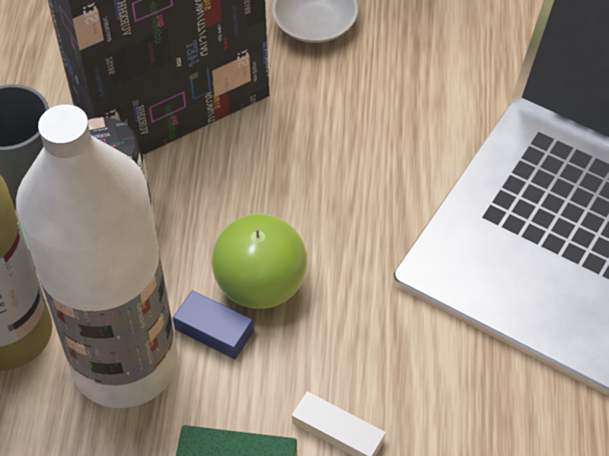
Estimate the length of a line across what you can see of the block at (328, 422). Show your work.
Actual size ≈ 7.2 cm
Edge pixels: (298, 406), (379, 449)
Apparent size = √((379 - 298)² + (449 - 406)²) = 92 px
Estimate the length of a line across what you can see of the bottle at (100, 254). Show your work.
Actual size ≈ 8.5 cm
Edge pixels: (38, 275), (155, 236)
Apparent size = √((155 - 38)² + (275 - 236)²) = 123 px
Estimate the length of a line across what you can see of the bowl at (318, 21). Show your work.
Actual size ≈ 7.5 cm
Edge pixels: (275, 21), (353, 21)
Apparent size = 353 - 275 = 78 px
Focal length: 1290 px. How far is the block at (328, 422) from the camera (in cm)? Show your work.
Distance from the camera = focal length × actual size / apparent size = 1290 × 7.2 / 92 = 101.0 cm
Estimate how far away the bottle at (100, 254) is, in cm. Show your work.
Distance from the camera = focal length × actual size / apparent size = 1290 × 8.5 / 123 = 89.1 cm
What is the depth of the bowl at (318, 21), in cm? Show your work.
Distance from the camera = focal length × actual size / apparent size = 1290 × 7.5 / 78 = 124.0 cm
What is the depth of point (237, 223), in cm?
105.1
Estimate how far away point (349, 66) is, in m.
1.23
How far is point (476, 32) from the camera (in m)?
1.26
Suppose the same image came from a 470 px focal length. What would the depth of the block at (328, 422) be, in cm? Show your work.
Distance from the camera = focal length × actual size / apparent size = 470 × 7.2 / 92 = 36.8 cm
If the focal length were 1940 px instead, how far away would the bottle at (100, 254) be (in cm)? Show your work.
Distance from the camera = focal length × actual size / apparent size = 1940 × 8.5 / 123 = 134.1 cm
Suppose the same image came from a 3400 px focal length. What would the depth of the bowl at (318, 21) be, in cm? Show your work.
Distance from the camera = focal length × actual size / apparent size = 3400 × 7.5 / 78 = 326.9 cm
